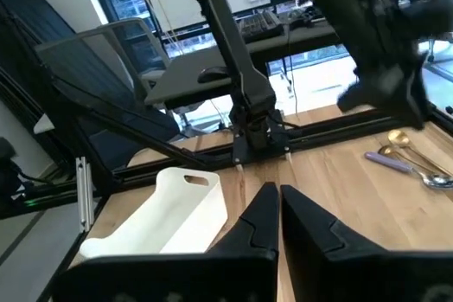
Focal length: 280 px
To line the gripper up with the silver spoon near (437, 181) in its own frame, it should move 27.4 cm right and 15.2 cm down.
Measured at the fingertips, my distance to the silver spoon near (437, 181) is 43.2 cm.
